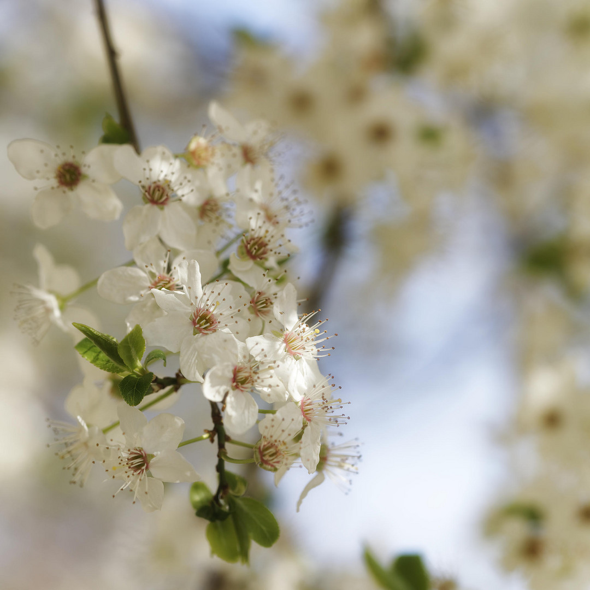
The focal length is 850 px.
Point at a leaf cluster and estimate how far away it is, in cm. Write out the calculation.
Location: (122, 360)
Opposite edges: (74, 322), (151, 383)
Span in pixels = √((151 − 74)² + (383 − 322)²) = 98 px
Actual span ≈ 1.8 cm
Depth = focal length × actual span ÷ span in pixels = 850 × 1.8 ÷ 98 = 15.6 cm
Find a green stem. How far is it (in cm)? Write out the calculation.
Location: (142, 407)
Opposite edges: (102, 432), (176, 388)
Span in pixels = √((176 − 102)² + (432 − 388)²) = 86 px
Actual span ≈ 1.7 cm
Depth = focal length × actual span ÷ span in pixels = 850 × 1.7 ÷ 86 = 16.8 cm
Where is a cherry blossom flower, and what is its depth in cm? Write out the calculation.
Location: (199, 322)
Opposite edges: (193, 381), (198, 264)
Span in pixels = √((198 − 193)² + (381 − 264)²) = 117 px
Actual span ≈ 2.1 cm
Depth = focal length × actual span ÷ span in pixels = 850 × 2.1 ÷ 117 = 15.3 cm
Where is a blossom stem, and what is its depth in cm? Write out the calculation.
Location: (220, 452)
Opposite edges: (216, 402), (219, 505)
Span in pixels = √((219 − 216)² + (505 − 402)²) = 103 px
Actual span ≈ 1.9 cm
Depth = focal length × actual span ÷ span in pixels = 850 × 1.9 ÷ 103 = 15.7 cm
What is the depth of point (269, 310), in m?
0.166
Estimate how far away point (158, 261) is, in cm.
16.8
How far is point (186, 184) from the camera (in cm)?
17.5
